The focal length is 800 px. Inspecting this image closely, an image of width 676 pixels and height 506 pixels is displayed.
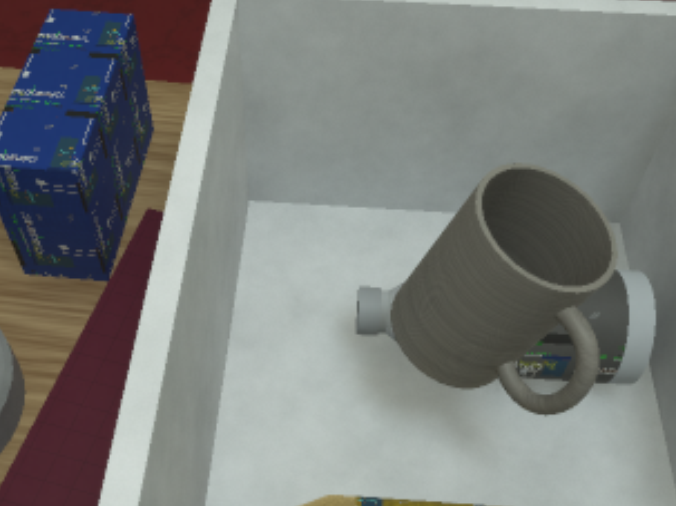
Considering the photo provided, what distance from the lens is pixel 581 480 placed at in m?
0.47

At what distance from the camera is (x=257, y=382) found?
49.8cm

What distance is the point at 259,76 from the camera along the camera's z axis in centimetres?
51.6

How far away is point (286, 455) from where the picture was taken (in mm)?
465

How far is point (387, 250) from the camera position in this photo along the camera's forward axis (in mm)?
575

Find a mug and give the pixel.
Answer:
(498,302)

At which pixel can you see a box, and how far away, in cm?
(72, 146), 48.3 cm

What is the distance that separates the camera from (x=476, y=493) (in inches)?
17.97

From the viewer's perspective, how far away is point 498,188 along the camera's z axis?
396 mm

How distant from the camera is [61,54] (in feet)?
1.77
